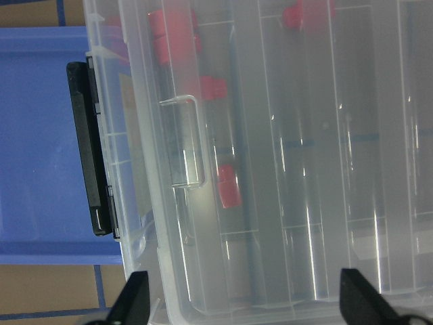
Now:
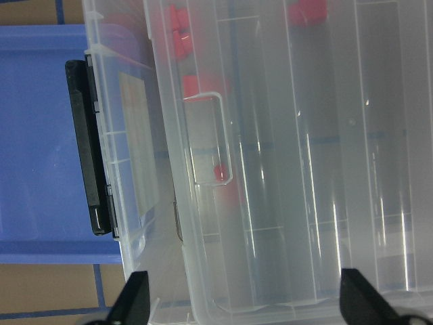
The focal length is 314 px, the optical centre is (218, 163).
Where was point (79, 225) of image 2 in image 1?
[80, 225]
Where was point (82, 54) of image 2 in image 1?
[83, 56]
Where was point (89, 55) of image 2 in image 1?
[90, 57]
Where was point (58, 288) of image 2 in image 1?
[59, 288]
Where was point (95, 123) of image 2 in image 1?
[96, 125]
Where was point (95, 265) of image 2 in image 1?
[95, 266]
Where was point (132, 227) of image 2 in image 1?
[132, 227]
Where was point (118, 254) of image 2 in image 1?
[118, 254]
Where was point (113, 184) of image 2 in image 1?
[114, 185]
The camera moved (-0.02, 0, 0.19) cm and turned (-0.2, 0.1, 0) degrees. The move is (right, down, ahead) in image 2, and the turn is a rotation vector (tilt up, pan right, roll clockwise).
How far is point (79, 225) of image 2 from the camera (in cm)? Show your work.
Same point in image 1: (80, 225)
Lens distortion: small
With the camera's turn undone = (80, 225) rotated by (0.2, -0.1, 0) degrees = (79, 224)
Disparity in y = 224 - 225 = -1 px, too small to triangulate
Depth by eye ≈ 47.9 cm
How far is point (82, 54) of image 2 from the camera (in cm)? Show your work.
Same point in image 1: (83, 56)
Lens distortion: small
With the camera's turn undone = (83, 56) rotated by (0.2, -0.1, 0) degrees = (82, 55)
Disparity in y = 55 - 54 = 1 px, too small to triangulate
Depth by eye ≈ 44.8 cm
